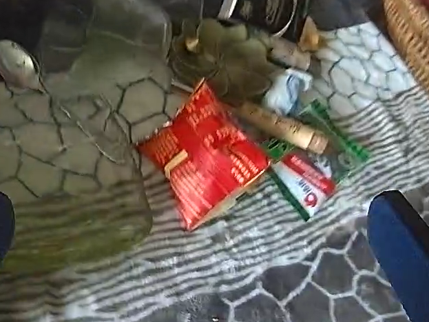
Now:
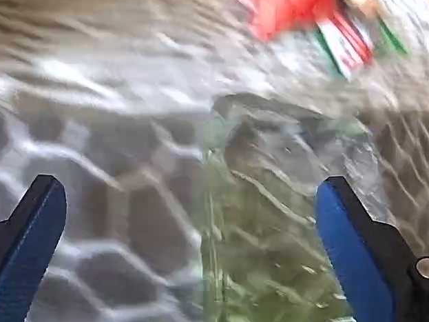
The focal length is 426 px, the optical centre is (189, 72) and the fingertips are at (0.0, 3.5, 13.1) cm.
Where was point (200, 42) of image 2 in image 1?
[170, 253]
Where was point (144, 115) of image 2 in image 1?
[140, 321]
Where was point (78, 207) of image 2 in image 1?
out of view
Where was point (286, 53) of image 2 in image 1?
[246, 224]
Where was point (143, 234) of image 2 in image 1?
out of view
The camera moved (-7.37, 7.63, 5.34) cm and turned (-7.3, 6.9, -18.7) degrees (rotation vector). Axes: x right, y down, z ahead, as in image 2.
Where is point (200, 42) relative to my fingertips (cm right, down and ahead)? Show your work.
In image 1: (170, 253)
Lens distortion: too large to triangulate
Estimated depth ≈ 19.1 cm
Right of the camera = (x - centre x) × depth / focal length = (200 - 189) × 19.1 / 426 = 0.5 cm
Down from the camera = (y - centre y) × depth / focal length = (42 - 72) × 19.1 / 426 = -1.3 cm
From the fingertips = (right, down, depth) - fingertips = (0.5, -1.3, 19.1) - (0.0, 3.5, 13.1) = (0.5, -4.8, 6.0) cm
If I closed now, would that point be between the fingertips? no
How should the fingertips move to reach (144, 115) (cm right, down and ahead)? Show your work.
In image 1: (140, 321)
Lens distortion: too large to triangulate
Estimated depth ≈ 16.0 cm
Right of the camera = (x - centre x) × depth / focal length = (144 - 189) × 16.0 / 426 = -1.7 cm
Down from the camera = (y - centre y) × depth / focal length = (115 - 72) × 16.0 / 426 = 1.6 cm
From the fingertips = (right, down, depth) - fingertips = (-1.7, 1.6, 16.0) - (0.0, 3.5, 13.1) = (-1.7, -1.9, 2.9) cm
If I closed now, would that point be between the fingertips? no
